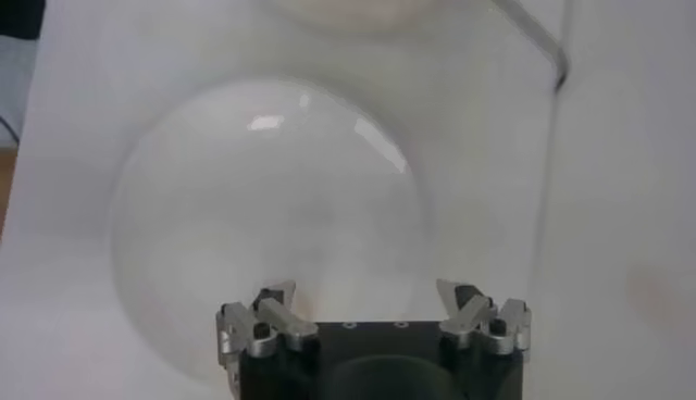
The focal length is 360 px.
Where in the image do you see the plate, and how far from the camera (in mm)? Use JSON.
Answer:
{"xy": [272, 219], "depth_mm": 378}

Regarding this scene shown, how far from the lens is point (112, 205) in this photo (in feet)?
1.04

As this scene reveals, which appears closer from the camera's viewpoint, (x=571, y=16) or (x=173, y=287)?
(x=173, y=287)

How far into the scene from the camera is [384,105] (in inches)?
16.59

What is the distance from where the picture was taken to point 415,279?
43.3 cm

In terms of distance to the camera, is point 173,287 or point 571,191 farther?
point 571,191

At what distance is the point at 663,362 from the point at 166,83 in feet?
1.81

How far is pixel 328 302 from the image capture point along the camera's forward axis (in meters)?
0.40

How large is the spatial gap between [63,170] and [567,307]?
57.0 centimetres

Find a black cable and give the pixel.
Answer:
(561, 64)

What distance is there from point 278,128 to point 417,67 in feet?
0.62

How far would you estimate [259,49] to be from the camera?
377 mm

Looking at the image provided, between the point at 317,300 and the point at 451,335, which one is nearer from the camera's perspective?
the point at 451,335

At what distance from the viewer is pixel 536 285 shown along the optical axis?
0.49m

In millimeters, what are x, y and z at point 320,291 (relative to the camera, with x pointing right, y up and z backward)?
(-34, -94, -394)

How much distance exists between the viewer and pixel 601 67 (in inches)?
17.92

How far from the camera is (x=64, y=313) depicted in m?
0.32

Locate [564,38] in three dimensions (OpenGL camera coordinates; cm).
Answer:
(30.7, 24.1, -50.8)

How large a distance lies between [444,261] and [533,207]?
0.16m
